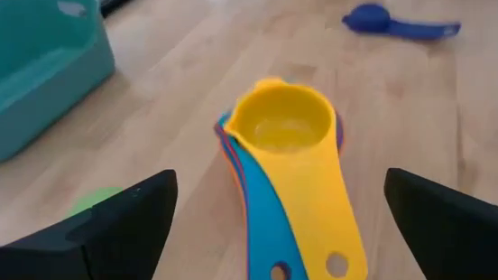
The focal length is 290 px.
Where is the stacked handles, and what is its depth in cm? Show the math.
Position in the image: (302, 240)
Opposite edges: (242, 199), (343, 178)
Size in the image = √((343 − 242)² + (199 − 178)²) = 103 px
Real size ≈ 5.6 cm
Distance = focal length × real size ÷ size in the image = 290 × 5.6 ÷ 103 = 15.8 cm
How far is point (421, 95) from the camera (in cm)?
28.2
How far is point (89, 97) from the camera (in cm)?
32.5
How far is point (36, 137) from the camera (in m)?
0.288
